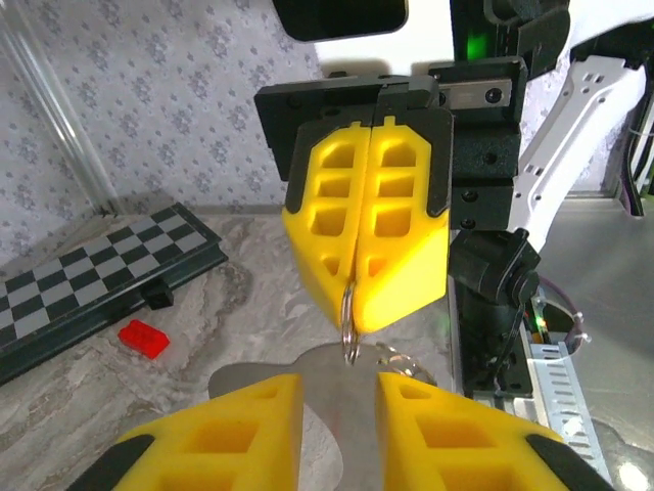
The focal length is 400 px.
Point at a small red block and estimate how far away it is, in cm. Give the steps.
Location: (146, 340)
Endpoints: (137, 350), (149, 327)
Apparent span = sqrt((149 - 137)^2 + (350 - 327)^2) = 26 px
True span: about 3.3 cm
Depth = focal length * true span / apparent span = 400 * 3.3 / 26 = 50.8 cm
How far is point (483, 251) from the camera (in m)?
0.399
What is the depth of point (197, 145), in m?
0.784
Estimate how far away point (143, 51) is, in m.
0.688
